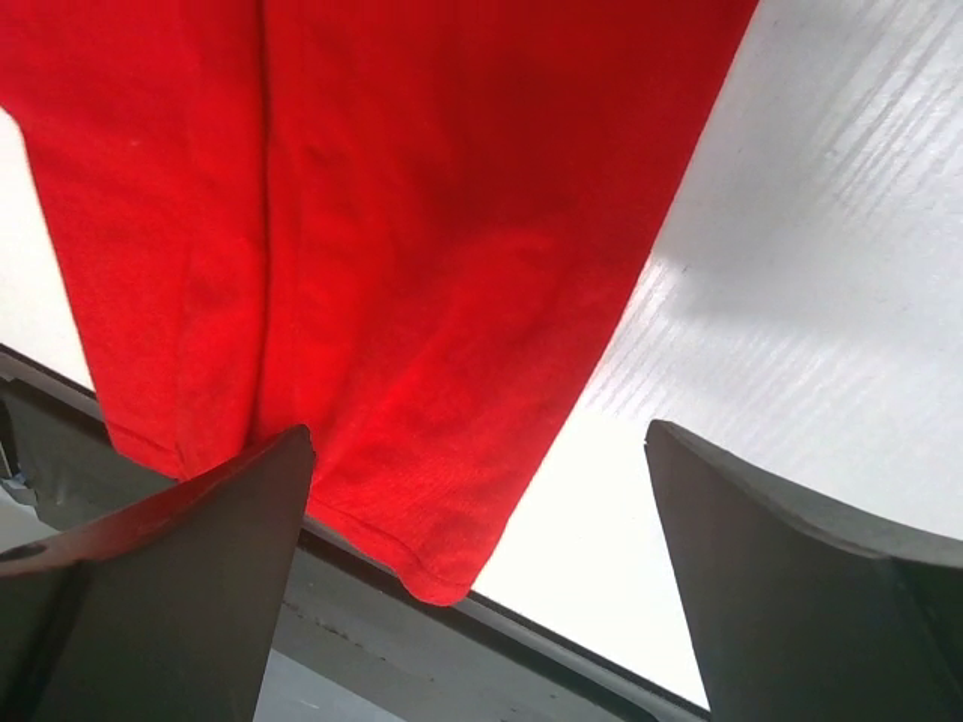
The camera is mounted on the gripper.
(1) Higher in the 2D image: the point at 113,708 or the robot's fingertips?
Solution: the robot's fingertips
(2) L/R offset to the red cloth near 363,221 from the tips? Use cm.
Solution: 3.6 left
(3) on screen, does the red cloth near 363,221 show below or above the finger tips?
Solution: above
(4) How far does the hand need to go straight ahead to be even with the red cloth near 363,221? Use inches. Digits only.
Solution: 2.9
